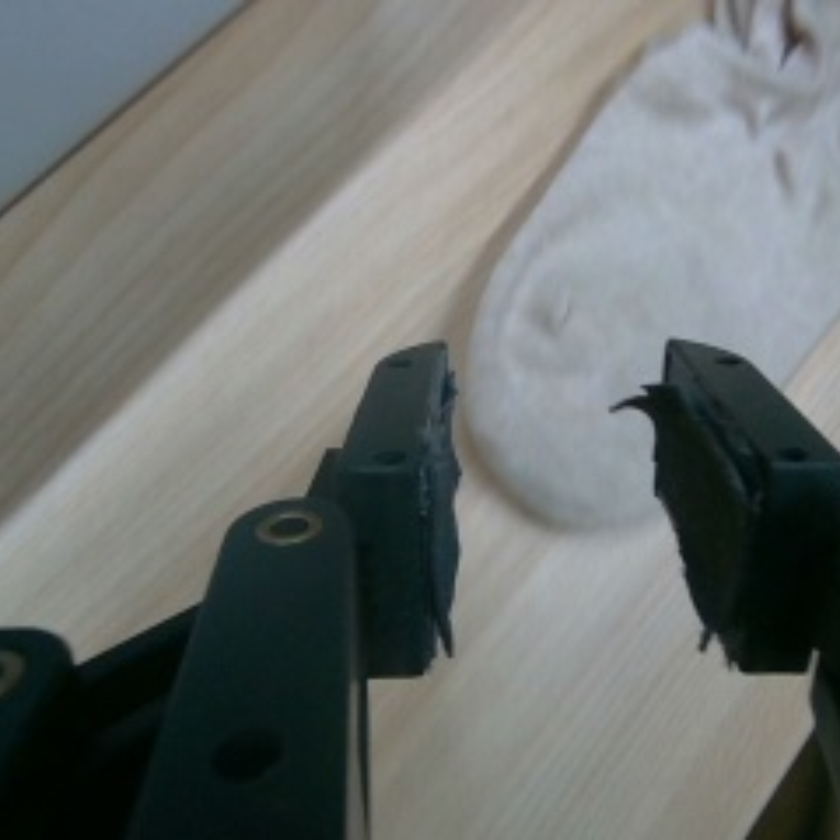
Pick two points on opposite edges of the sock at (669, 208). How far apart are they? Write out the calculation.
True span ≈ 8.5 cm
Edge pixels: (577, 145), (831, 320)
Apparent span = √((831 − 577)² + (320 − 145)²) = 308 px
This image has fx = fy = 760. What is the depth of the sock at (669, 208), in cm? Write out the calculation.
Depth = focal length × true span ÷ apparent span = 760 × 8.5 ÷ 308 = 21.0 cm
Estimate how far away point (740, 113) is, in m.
0.212
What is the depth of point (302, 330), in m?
0.173
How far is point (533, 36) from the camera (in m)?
0.199
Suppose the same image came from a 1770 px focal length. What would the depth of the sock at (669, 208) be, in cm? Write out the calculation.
Depth = focal length × true span ÷ apparent span = 1770 × 8.5 ÷ 308 = 48.8 cm
